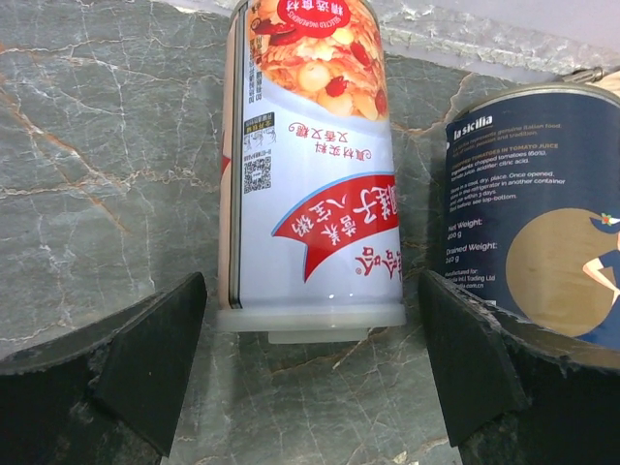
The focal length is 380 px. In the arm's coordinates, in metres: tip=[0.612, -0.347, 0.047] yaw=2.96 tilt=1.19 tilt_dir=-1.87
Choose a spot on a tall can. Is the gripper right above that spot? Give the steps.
Tall can: at (311, 262)
Going straight down, the gripper lands at: (310, 280)
Offset right in the picture ≈ -0.011 m
Offset up in the picture ≈ -0.001 m
Picture right, in the arm's axes = (cos(yaw), sin(yaw)) = (cos(2.96), sin(2.96)) = (-0.984, 0.181)
Picture up, in the arm's axes = (-sin(yaw), cos(yaw)) = (-0.181, -0.984)
Move = offset right × picture right + offset up × picture up = -0.011 × (-0.984, 0.181) + (-0.001) × (-0.181, -0.984) = (0.011, -0.001) m
New position = tip + move = (0.612, -0.347) + (0.011, -0.001) = (0.623, -0.348) m
Length of the move = √(0.011² + (-0.001)²) = 0.011 m
Lined up (within 0.02 m)? 0.011 < 0.02, so yes
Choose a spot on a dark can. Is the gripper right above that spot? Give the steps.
Dark can: at (533, 199)
Going straight down, the gripper lands at: (310, 280)
Offset right in the picture ≈ 0.071 m
Offset up in the picture ≈ 0.025 m
Picture right, in the arm's axes = (cos(yaw), sin(yaw)) = (cos(2.96), sin(2.96)) = (-0.984, 0.181)
Picture up, in the arm's axes = (-sin(yaw), cos(yaw)) = (-0.181, -0.984)
Move = offset right × picture right + offset up × picture up = 0.071 × (-0.984, 0.181) + 0.025 × (-0.181, -0.984) = (-0.074, -0.012) m
New position = tip + move = (0.612, -0.347) + (-0.074, -0.012) = (0.538, -0.359) m
Length of the move = √((-0.074)² + (-0.012)²) = 0.075 m
Lined up (within 0.02 m)? 0.075 ≥ 0.02, so no
